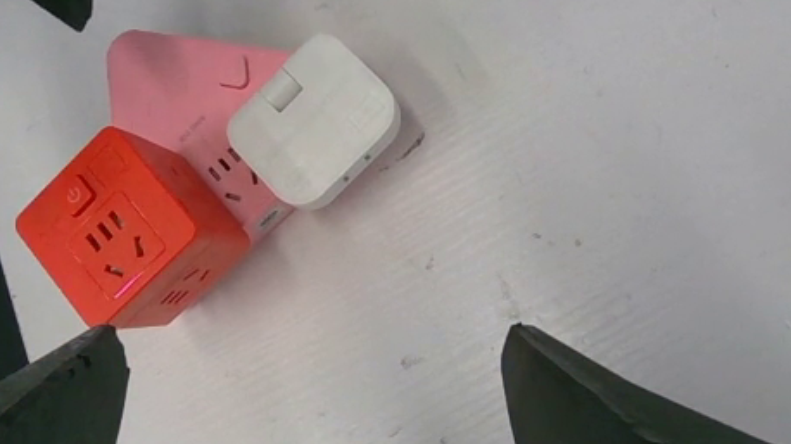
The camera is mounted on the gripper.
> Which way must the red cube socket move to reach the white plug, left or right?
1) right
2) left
1)
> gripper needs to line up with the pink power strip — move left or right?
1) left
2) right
1)
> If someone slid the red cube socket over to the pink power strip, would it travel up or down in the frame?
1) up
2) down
1)
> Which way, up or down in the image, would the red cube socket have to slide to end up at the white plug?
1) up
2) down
1)
